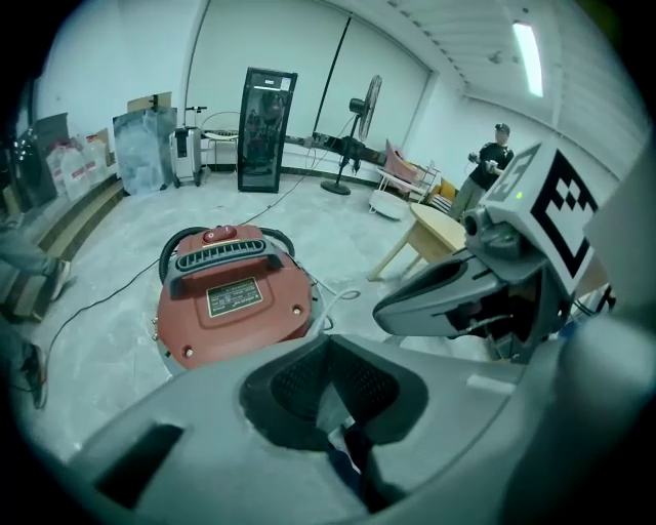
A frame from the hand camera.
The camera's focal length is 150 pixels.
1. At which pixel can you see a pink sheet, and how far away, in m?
No pink sheet in view, so I can't say.
2. camera to the point at (440, 175) distance pls
Roughly is fine.
about 2.8 m
3. Find the red-topped vacuum cleaner and give the pixel.
(235, 298)
4. Answer this for the image: the point at (354, 246) closer to the camera than the point at (302, 199)? Answer yes or no.
yes
